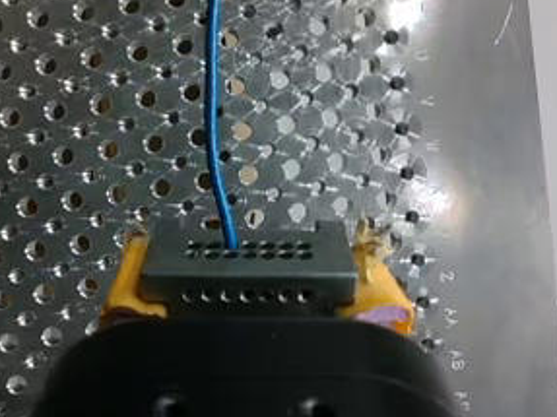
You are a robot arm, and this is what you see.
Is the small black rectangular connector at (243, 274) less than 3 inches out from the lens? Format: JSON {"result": false}
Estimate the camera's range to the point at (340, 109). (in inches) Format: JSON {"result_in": 10.4}
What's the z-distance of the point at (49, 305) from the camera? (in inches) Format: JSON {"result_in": 10.2}
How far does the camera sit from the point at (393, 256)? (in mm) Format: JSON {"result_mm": 270}
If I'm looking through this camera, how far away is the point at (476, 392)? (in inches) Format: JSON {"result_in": 10.9}
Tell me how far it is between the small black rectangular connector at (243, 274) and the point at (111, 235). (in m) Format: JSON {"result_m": 0.162}
